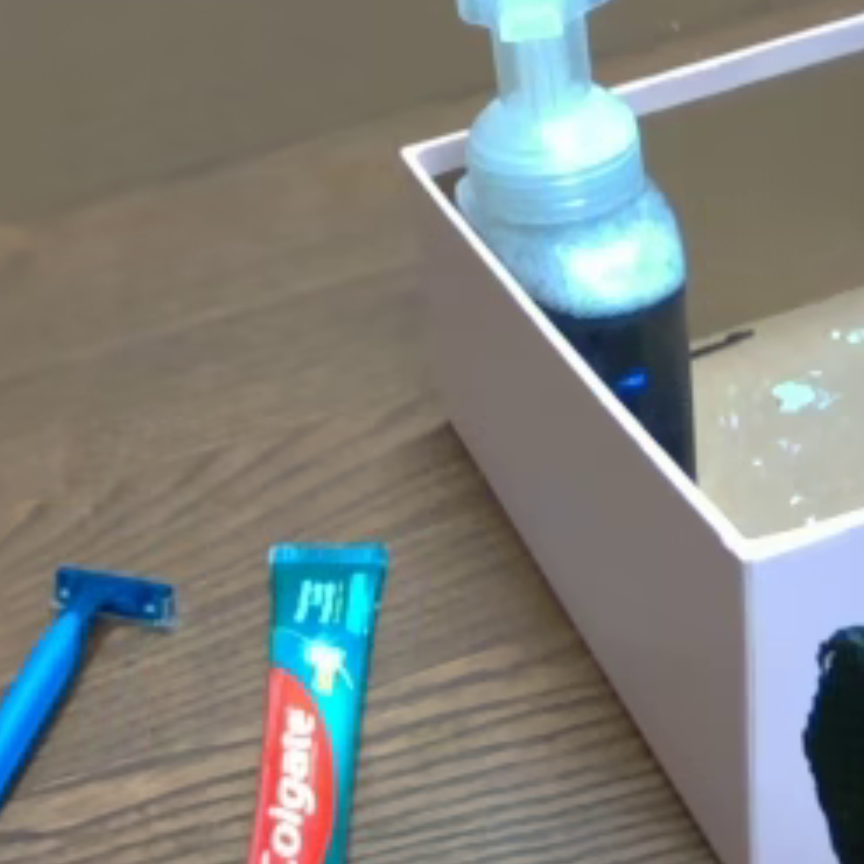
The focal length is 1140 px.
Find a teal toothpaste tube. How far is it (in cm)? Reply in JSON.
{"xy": [327, 578], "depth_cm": 33.2}
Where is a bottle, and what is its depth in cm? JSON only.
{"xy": [561, 204], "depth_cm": 27.1}
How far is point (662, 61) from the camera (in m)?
0.612
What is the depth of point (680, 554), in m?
0.214
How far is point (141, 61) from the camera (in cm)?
58.7
